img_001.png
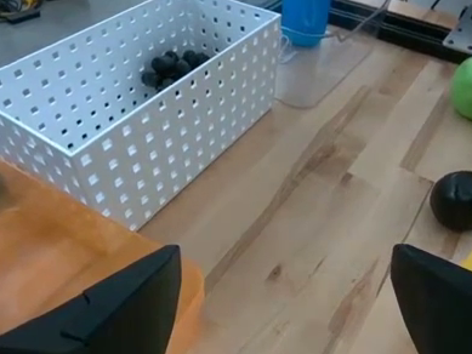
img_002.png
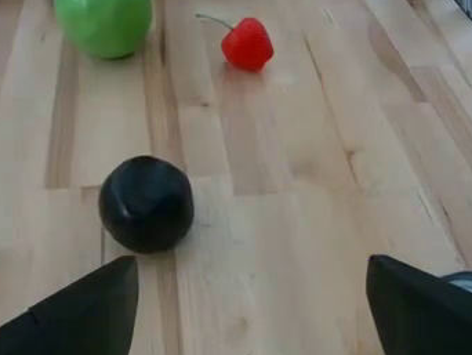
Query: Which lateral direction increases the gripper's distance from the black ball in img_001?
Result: left
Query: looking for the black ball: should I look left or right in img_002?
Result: left
